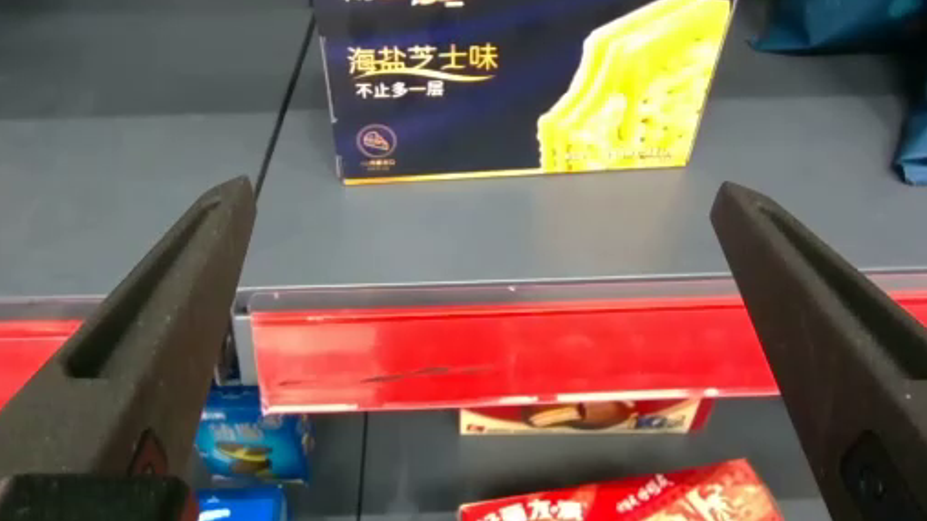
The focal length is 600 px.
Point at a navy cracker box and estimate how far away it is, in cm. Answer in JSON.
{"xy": [523, 28], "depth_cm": 23.6}
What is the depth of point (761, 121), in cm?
31.5
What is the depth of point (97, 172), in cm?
29.1
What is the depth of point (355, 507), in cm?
55.8
